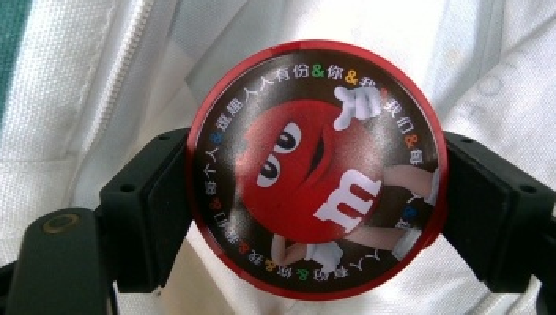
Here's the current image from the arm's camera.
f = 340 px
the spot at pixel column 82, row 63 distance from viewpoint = 0.088m.
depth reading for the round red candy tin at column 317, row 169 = 0.075m.
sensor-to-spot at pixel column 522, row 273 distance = 0.063m.
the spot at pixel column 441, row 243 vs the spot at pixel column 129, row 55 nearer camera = The spot at pixel column 129, row 55.
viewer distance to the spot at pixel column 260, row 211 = 0.077m.
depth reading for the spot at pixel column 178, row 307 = 0.164m.
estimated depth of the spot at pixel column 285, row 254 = 0.078m.
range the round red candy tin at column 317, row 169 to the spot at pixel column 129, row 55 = 0.062m.
